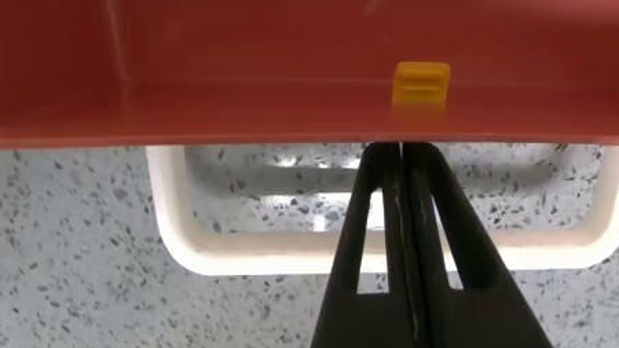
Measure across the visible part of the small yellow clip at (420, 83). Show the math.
Physical size ≈ 1.6 cm
Edge pixels: (394, 83), (449, 83)
Size in pixels = 449 - 394 = 55 px
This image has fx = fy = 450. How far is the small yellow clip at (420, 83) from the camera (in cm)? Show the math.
Distance = focal length × physical size / size in pixels = 450 × 1.6 / 55 = 13.1 cm
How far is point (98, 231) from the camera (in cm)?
17.1
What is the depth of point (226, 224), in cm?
17.4
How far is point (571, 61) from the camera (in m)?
0.150
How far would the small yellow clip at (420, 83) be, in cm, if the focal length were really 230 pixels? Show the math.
Distance = focal length × physical size / size in pixels = 230 × 1.6 / 55 = 6.7 cm
